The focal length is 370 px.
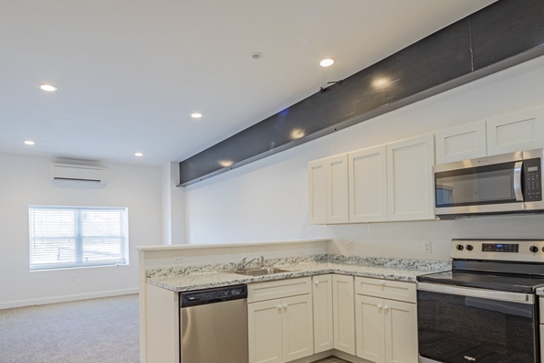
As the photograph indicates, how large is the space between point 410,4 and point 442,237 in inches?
73.3

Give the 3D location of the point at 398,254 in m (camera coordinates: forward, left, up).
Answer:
(3.62, -1.22, -0.74)

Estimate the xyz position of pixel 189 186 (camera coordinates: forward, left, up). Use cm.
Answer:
(747, 172, -16)

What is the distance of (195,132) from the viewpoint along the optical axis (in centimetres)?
558

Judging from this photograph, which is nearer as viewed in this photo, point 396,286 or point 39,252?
point 396,286

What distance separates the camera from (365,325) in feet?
10.5

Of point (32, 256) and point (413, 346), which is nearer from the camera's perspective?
point (413, 346)

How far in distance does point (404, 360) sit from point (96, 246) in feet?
21.0

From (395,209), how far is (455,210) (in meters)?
0.51

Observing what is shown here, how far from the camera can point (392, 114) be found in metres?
3.82

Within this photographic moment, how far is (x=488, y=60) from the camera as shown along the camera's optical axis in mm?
2786

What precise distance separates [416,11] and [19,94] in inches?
155

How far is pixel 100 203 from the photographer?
729 centimetres

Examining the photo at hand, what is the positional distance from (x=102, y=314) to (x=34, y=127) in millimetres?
2989

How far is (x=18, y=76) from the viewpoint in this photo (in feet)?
11.6

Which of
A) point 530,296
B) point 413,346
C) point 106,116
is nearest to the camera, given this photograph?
point 530,296

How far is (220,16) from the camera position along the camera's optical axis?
2.78m

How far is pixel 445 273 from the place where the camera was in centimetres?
293

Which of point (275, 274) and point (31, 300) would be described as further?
point (31, 300)

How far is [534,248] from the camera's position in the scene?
269 cm

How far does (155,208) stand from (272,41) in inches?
228

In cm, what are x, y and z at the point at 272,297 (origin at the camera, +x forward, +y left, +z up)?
(312, 1, -103)

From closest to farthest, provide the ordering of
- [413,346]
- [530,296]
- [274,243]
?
1. [530,296]
2. [413,346]
3. [274,243]
